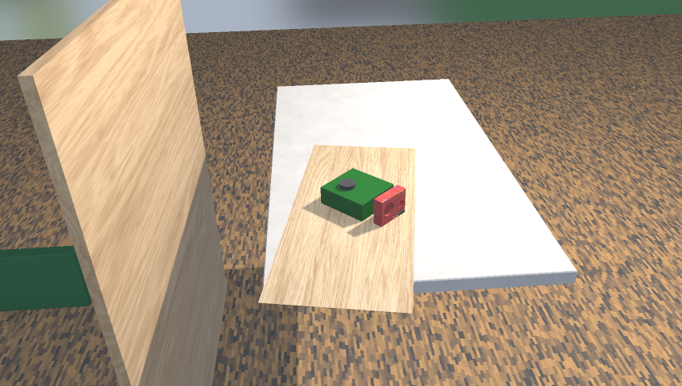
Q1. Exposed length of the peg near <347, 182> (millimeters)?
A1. 9mm

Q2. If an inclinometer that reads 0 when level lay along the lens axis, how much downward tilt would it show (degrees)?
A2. 31 deg

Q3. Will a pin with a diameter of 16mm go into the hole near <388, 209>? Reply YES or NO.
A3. YES

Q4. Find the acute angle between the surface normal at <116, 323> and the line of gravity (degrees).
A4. 90 deg

